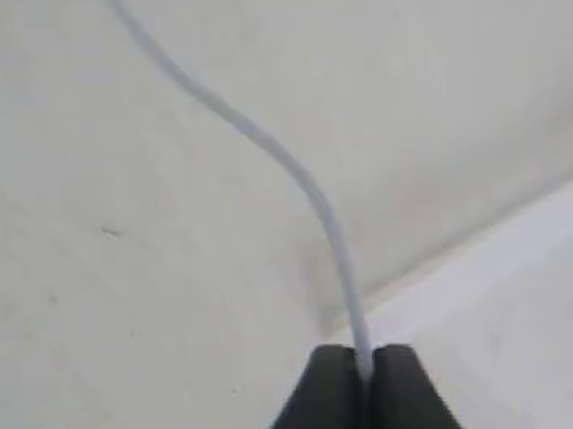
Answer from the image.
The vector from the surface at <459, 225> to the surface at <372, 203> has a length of 0.024 m.
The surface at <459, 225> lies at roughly 0.203 m from the camera.
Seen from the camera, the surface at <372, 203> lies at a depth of 0.199 m.
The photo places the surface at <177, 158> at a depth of 0.191 m.
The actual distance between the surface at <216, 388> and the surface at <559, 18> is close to 0.126 m.
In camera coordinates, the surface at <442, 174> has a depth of 0.198 m.
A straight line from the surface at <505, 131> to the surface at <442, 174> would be 0.019 m long.
